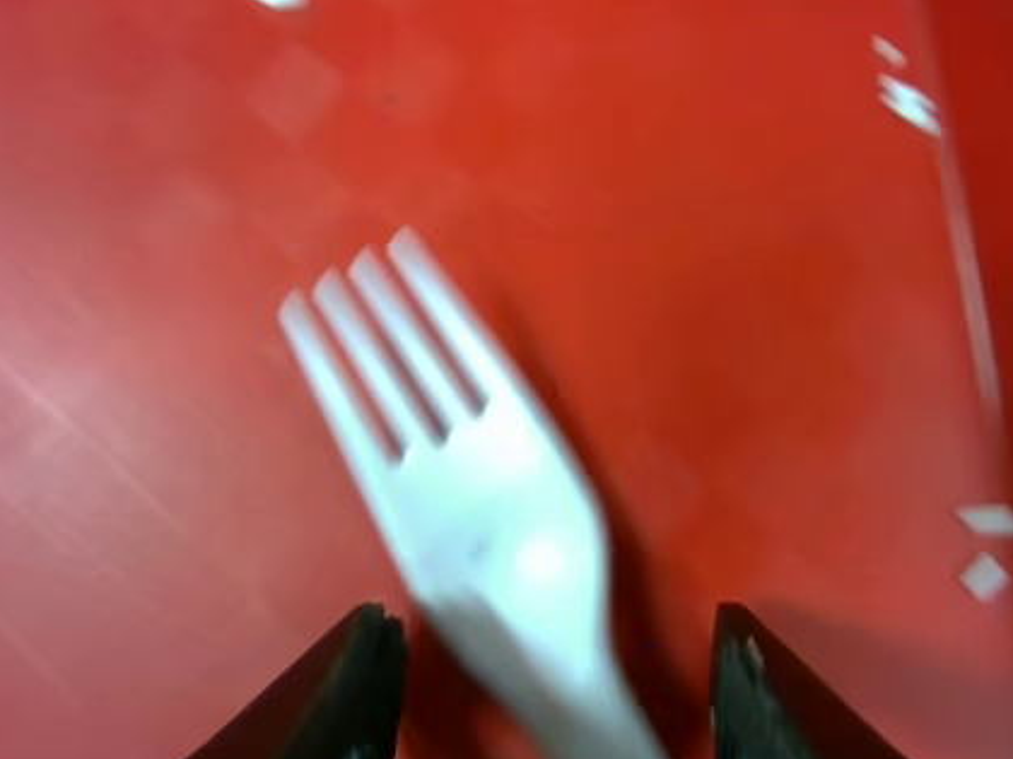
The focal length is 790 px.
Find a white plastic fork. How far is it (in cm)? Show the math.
Pixel: (485, 514)
Edges: (407, 582), (592, 490)
Size in the image = sqrt((592 - 407)^2 + (582 - 490)^2) = 207 px
True size ≈ 2.6 cm
Distance from the camera = focal length * true size / size in the image = 790 * 2.6 / 207 = 9.9 cm
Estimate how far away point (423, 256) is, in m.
0.11
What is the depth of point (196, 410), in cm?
10.9
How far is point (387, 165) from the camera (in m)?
0.11
